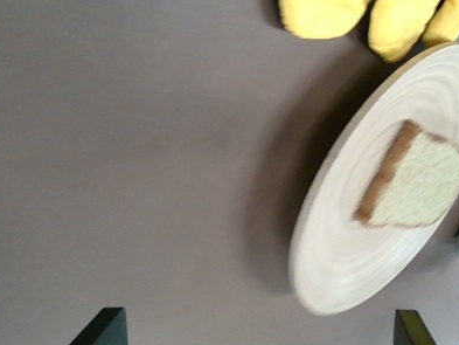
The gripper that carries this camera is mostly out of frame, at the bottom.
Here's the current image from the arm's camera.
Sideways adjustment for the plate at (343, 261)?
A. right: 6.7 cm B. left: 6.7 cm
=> A.
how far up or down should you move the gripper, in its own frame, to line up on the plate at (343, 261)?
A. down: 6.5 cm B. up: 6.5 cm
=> A.
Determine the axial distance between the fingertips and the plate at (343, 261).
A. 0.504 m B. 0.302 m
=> B.
